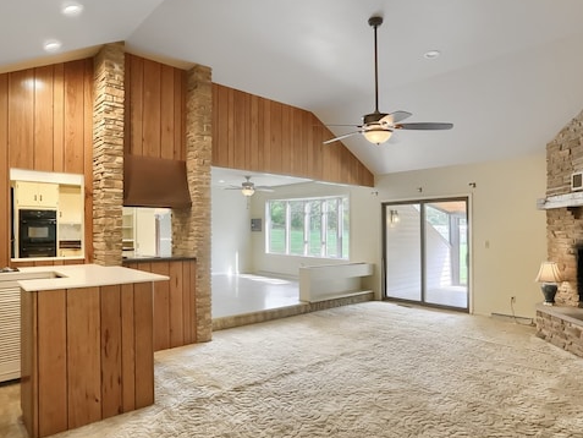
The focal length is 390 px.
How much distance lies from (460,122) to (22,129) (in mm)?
5785

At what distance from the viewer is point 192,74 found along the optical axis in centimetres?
509

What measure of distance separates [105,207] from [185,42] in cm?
206

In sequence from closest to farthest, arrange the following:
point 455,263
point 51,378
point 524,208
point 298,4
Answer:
point 51,378
point 298,4
point 524,208
point 455,263

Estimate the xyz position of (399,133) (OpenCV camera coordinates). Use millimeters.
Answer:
(1881, -1482, 6751)

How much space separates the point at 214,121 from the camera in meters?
5.52

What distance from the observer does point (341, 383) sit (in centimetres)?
367

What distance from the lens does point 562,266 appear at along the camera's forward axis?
5.51 meters

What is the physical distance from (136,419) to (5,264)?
2.25m

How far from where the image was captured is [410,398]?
3.35m

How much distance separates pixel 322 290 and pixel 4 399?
17.1ft

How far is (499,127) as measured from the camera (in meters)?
5.82

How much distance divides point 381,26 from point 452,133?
116 inches

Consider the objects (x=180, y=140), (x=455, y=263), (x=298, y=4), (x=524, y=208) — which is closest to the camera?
(x=298, y=4)

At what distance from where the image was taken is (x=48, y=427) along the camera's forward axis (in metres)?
2.73

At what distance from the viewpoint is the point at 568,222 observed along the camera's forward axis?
546cm

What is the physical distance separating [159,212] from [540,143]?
7.67 metres

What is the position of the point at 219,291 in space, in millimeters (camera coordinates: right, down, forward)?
(-1586, 1605, 8460)

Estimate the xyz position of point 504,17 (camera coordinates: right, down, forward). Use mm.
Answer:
(2050, -1935, 3740)

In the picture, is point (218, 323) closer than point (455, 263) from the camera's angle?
Yes

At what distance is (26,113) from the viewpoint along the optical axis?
4.08 m

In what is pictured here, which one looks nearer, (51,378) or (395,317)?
(51,378)

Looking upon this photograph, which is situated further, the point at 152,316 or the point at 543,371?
the point at 543,371
